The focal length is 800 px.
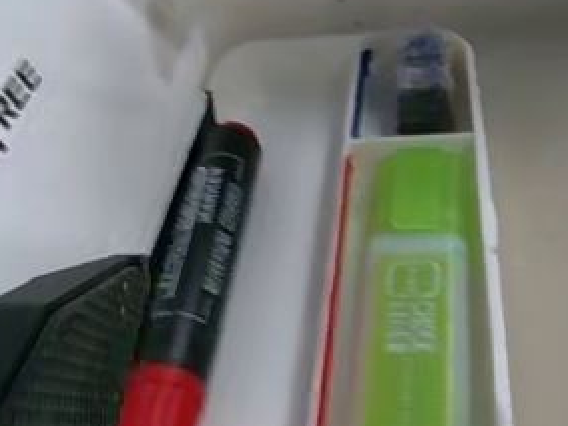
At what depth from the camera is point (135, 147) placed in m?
0.232

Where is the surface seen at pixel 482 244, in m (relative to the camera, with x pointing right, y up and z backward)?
(0.050, -0.008, -0.196)

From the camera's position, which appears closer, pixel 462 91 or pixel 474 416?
pixel 474 416

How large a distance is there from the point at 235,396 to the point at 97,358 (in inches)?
4.21

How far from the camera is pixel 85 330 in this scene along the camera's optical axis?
0.083m

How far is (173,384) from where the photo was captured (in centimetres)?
18.0

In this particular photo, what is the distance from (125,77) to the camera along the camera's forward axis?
0.238m

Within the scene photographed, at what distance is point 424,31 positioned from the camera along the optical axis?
286 mm

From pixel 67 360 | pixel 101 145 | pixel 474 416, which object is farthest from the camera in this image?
pixel 101 145

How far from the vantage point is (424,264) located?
0.190 metres

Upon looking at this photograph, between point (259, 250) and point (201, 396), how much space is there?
0.171 ft

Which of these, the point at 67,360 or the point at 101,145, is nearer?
the point at 67,360

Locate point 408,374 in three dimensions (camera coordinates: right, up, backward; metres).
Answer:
(0.027, -0.035, -0.167)

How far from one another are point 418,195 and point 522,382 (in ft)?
0.186

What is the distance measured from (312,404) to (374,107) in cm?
11.6

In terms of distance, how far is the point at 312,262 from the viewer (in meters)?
0.219

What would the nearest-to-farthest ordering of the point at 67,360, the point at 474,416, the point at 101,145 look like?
the point at 67,360, the point at 474,416, the point at 101,145

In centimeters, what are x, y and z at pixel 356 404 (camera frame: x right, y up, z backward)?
(1.6, -4.3, -17.4)

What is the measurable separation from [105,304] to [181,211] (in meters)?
0.130

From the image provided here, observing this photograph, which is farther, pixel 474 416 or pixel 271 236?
pixel 271 236

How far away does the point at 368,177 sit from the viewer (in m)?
0.226

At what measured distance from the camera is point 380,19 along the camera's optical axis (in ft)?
1.015

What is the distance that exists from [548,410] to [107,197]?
0.125 m
